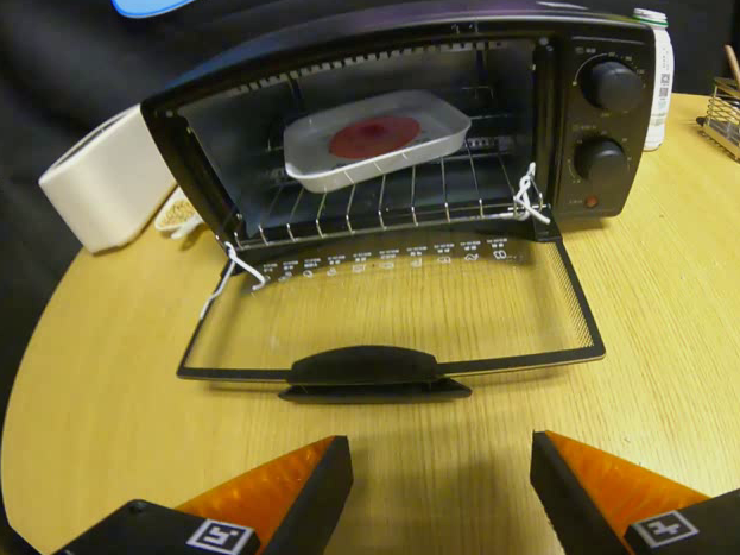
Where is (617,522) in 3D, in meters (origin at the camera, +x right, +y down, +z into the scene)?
(0.058, 0.072, 0.064)

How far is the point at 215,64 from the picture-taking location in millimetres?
213

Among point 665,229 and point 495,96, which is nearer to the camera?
point 665,229

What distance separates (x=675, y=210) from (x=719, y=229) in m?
0.049

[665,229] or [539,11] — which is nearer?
[539,11]

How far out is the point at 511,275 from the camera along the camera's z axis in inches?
10.89

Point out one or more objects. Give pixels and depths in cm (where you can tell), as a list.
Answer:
- black metal toaster oven (406,126): 31.1 cm
- white boxy appliance (106,178)

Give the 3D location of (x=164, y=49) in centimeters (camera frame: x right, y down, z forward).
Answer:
(-39.6, -45.7, 50.0)

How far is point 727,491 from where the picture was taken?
0.383 ft

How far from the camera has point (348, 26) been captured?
19.5 centimetres

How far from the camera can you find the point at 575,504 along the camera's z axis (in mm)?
82

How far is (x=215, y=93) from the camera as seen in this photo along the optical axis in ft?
0.674

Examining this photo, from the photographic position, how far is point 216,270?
37.4 cm

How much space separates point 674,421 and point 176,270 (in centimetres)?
47.1

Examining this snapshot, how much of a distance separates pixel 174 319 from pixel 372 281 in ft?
0.670

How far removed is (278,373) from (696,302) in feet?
0.973

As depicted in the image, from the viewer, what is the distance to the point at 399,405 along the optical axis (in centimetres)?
22.9

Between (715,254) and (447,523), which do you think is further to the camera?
(715,254)
